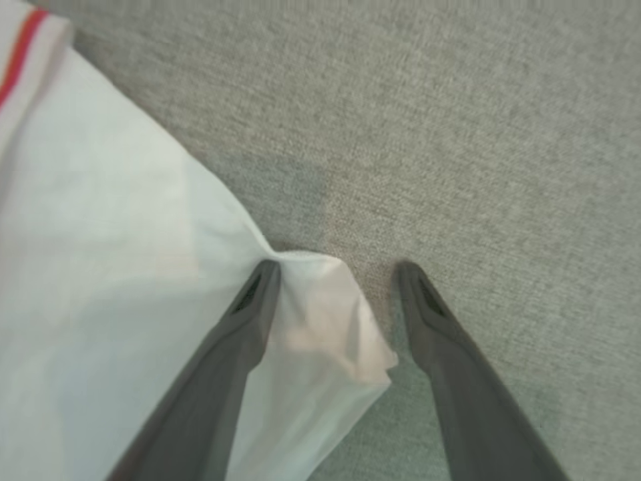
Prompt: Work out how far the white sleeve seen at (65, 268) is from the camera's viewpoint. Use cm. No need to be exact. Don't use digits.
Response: eight centimetres

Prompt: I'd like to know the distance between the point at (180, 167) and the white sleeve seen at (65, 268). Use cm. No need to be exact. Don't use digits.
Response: four centimetres

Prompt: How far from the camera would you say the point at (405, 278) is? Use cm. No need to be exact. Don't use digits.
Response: nine centimetres

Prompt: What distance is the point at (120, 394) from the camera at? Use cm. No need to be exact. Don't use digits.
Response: nine centimetres

